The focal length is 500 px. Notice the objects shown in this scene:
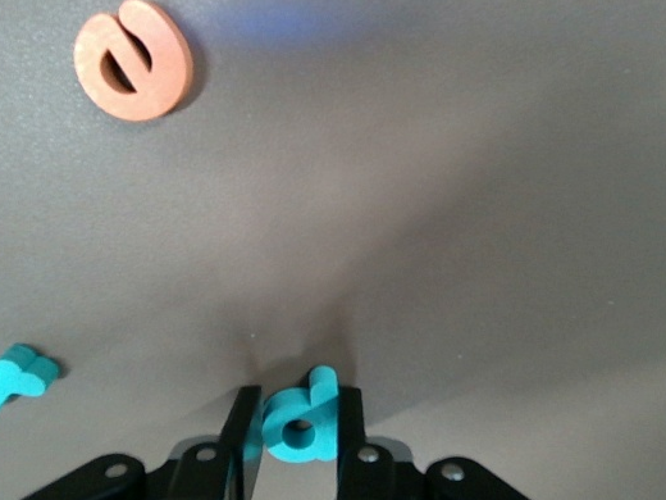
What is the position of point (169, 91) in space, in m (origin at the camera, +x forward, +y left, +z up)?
(0.116, 0.039, 0.038)

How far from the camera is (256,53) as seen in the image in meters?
0.121

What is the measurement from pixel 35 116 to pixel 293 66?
0.220 feet

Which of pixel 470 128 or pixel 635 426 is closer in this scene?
pixel 470 128

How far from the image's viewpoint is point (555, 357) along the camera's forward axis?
0.160 meters

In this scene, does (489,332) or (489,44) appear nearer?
(489,44)

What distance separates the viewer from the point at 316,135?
0.129 metres

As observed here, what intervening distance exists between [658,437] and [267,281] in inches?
5.92

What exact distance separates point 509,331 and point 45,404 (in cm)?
14.8

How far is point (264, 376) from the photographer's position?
6.20 inches

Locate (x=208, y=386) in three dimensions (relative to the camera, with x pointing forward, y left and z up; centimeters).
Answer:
(15.8, 4.0, -4.3)

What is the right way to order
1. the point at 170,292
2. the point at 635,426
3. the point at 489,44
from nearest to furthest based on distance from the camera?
the point at 489,44
the point at 170,292
the point at 635,426

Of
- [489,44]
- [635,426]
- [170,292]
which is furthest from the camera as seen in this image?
[635,426]

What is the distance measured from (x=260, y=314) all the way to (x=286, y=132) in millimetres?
55

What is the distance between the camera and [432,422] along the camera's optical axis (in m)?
0.168

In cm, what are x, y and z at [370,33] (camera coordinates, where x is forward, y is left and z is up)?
(12.0, -0.9, 5.3)

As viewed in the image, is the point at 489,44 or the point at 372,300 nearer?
the point at 489,44

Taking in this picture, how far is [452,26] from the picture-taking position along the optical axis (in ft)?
0.396

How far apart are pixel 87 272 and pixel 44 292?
0.59 inches

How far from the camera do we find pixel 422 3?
118 mm

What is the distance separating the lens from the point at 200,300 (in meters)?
0.146

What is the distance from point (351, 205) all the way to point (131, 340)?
7.8cm

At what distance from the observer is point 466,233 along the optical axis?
14.2cm
